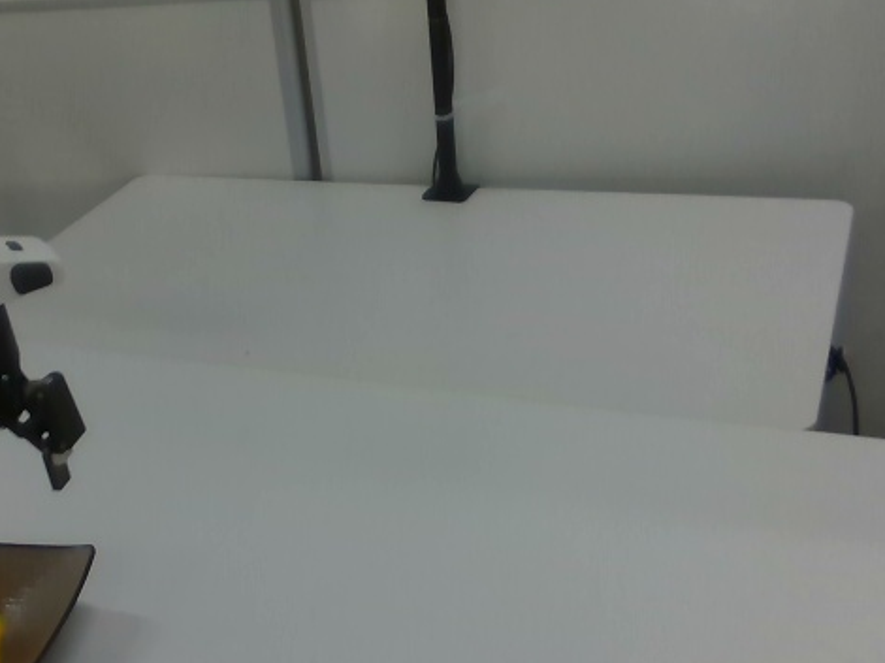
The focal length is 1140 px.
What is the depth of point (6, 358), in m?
0.894
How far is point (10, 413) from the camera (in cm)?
91.6
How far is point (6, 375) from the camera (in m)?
0.896
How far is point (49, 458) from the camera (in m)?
0.936
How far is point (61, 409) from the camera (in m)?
0.909
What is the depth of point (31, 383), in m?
0.907
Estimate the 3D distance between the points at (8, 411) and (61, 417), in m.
0.045
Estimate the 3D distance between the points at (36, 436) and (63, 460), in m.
0.034
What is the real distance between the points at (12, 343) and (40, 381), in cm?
3.7
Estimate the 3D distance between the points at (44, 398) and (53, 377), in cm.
2.1
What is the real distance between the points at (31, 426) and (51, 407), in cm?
3.5
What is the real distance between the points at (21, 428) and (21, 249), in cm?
14.3
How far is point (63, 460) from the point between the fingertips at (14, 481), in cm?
6.2
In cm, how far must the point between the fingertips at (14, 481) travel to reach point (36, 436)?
7.4
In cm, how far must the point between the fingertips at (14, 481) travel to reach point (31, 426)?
7.6
